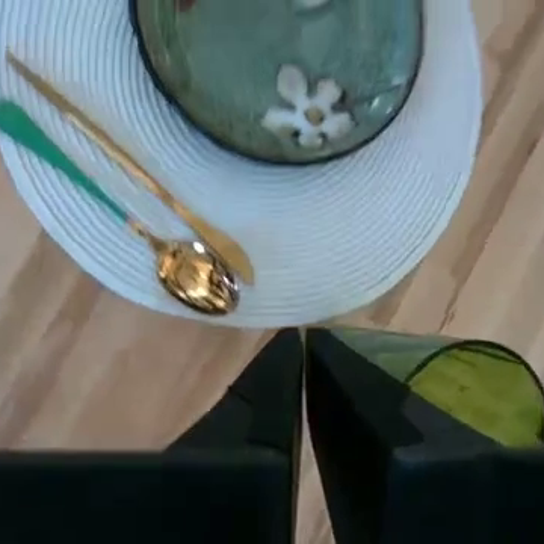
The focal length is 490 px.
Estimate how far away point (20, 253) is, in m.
0.324
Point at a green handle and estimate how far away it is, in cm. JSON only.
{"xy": [11, 120], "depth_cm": 31.6}
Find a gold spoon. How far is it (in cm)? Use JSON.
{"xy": [195, 277], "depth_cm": 32.7}
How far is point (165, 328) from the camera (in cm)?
34.7
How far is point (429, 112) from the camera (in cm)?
39.2
